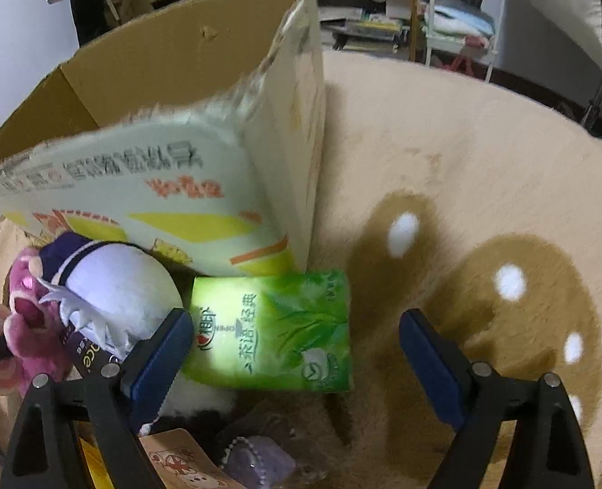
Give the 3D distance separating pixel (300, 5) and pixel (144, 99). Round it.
18 centimeters
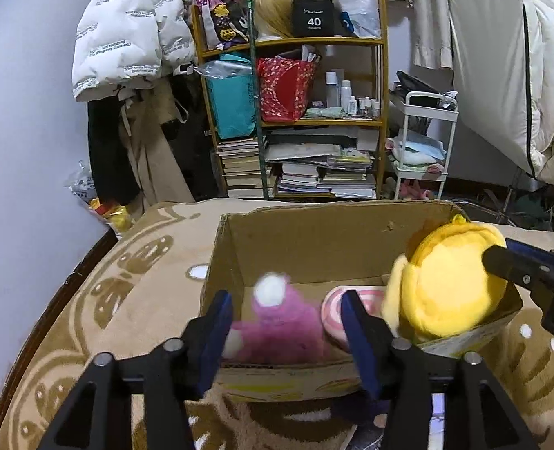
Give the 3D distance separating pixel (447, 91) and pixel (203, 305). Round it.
130 centimeters
